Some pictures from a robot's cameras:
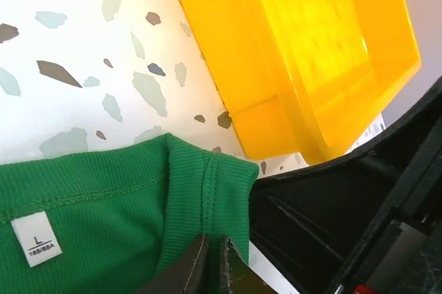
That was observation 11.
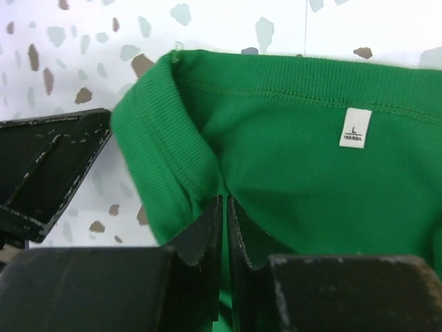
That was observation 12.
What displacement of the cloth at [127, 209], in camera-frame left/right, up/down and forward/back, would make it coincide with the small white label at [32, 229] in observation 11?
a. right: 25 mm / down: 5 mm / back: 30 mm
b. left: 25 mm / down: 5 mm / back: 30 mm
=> b
